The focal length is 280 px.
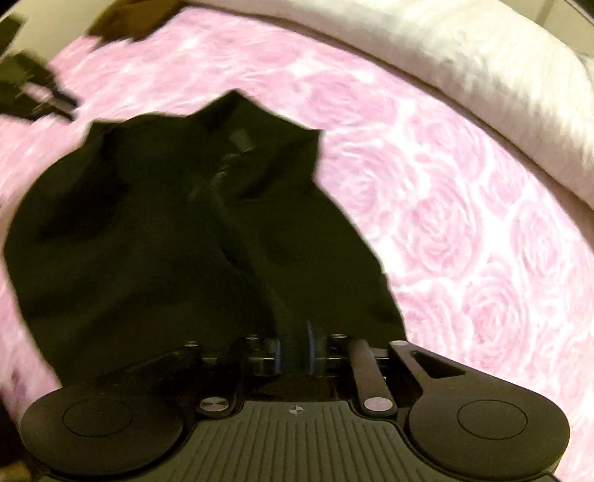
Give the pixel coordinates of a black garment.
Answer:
[177, 230]

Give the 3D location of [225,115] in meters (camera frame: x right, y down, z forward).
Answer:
(-0.078, -0.140, 0.279)

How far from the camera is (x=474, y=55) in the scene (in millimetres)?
243

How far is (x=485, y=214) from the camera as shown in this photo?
271 mm

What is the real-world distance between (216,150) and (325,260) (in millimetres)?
147

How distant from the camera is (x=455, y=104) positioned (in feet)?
1.052

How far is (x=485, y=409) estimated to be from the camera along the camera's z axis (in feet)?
0.148

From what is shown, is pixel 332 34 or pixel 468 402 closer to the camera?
pixel 468 402

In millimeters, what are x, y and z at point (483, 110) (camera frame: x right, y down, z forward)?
(248, -179, 278)

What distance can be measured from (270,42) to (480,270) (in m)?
0.451

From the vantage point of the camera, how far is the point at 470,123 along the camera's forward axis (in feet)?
1.019

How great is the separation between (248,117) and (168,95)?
0.181 metres

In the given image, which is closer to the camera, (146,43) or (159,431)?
(159,431)

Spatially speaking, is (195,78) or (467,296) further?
(195,78)

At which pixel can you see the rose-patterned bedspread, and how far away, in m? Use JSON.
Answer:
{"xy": [465, 230], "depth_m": 0.267}

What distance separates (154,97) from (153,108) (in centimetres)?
2.9

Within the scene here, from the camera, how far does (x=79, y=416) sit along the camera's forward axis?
0.125ft

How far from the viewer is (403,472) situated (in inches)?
1.34

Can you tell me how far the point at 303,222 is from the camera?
0.789ft
